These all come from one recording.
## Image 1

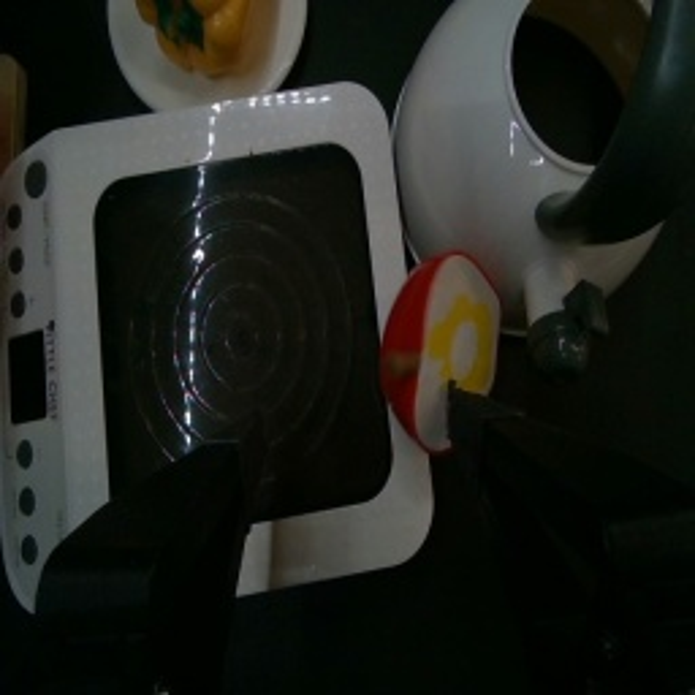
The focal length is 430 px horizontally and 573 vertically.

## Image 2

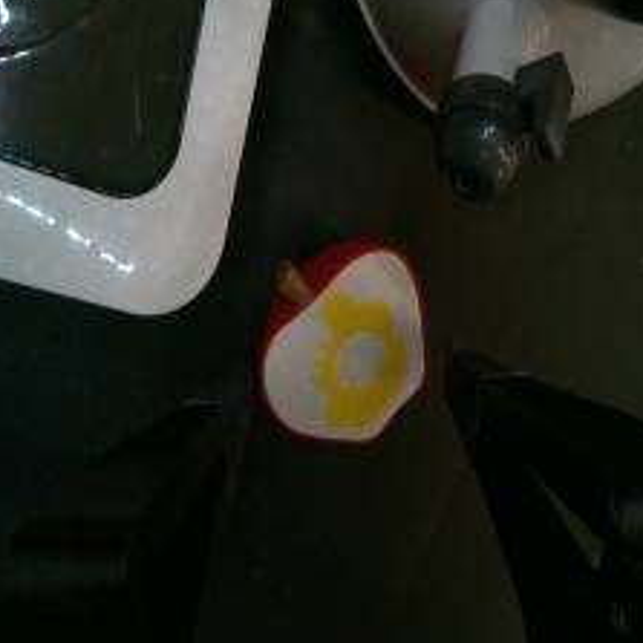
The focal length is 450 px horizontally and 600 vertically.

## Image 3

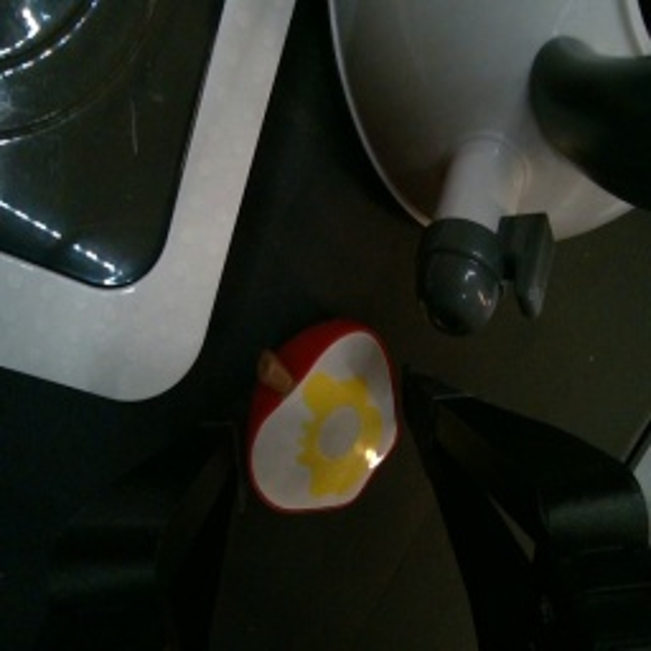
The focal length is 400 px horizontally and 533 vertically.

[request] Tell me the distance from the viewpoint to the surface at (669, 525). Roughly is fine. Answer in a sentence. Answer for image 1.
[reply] The depth of the surface at (669, 525) is 7 centimeters.
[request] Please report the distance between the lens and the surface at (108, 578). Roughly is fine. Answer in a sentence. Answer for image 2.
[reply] The surface at (108, 578) lies at roughly 7 centimeters from the camera.
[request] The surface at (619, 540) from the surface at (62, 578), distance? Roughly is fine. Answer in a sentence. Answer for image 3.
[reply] As the crow flies, the surface at (619, 540) to the surface at (62, 578) is 10 centimeters.
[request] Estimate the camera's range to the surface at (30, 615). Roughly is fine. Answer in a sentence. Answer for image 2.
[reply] The range from the camera to the surface at (30, 615) is 7 centimeters.
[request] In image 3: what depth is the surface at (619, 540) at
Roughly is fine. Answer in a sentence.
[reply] The range from the camera to the surface at (619, 540) is 7 centimeters.
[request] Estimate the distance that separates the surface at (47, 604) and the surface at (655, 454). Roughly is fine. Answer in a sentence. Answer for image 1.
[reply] Taking depth into account, the surface at (47, 604) and the surface at (655, 454) are 25 centimeters apart.
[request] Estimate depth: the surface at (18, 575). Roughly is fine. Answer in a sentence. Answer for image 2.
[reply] Along the camera's viewing axis, the surface at (18, 575) is 7 centimeters out.
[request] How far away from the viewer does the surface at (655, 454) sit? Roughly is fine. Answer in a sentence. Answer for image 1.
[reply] The surface at (655, 454) appears at a camera distance of 21 centimeters.
